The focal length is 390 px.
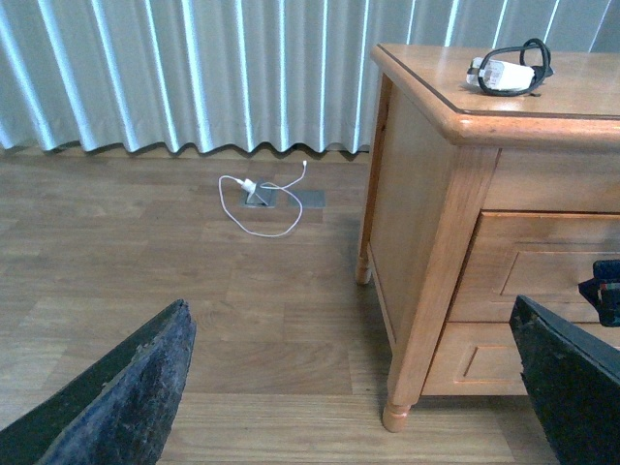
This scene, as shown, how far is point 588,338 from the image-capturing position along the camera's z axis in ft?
0.268

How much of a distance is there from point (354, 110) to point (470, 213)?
125.2cm

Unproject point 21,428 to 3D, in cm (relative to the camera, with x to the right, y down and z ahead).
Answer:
(-4.6, 3.1, 6.2)

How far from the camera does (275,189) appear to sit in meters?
1.376

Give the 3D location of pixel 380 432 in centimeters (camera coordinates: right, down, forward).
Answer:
(11.4, 31.6, 62.5)

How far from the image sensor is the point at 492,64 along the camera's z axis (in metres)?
0.345

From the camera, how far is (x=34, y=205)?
1249 millimetres

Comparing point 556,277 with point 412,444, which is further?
point 412,444

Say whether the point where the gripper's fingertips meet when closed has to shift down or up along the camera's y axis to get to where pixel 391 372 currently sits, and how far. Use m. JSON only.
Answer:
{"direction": "down", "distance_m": 0.178}

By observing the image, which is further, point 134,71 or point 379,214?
point 134,71

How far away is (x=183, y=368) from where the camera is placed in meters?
0.098

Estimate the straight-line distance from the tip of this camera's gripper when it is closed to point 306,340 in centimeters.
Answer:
71.8

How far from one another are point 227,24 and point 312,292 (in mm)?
998

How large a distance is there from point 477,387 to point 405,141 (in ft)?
1.177

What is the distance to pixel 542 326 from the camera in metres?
0.088

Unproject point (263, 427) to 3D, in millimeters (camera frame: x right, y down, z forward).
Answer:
(-75, 311, 631)

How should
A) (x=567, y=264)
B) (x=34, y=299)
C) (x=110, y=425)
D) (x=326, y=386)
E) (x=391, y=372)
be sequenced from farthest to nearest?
1. (x=34, y=299)
2. (x=326, y=386)
3. (x=391, y=372)
4. (x=567, y=264)
5. (x=110, y=425)

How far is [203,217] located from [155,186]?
31.4 cm

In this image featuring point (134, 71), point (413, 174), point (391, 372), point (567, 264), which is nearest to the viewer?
point (567, 264)

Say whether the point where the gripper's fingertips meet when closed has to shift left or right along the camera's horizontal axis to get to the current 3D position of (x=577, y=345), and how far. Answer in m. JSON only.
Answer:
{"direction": "right", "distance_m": 0.047}

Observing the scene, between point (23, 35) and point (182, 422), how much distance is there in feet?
4.645

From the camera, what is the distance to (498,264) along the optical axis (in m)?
0.409

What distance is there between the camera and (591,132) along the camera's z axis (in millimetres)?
308

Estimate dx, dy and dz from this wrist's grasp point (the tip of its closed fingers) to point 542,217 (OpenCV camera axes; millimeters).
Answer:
(219, -41, 274)

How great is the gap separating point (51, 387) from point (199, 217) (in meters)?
0.626

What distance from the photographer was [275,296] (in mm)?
905

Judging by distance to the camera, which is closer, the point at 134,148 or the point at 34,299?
the point at 34,299
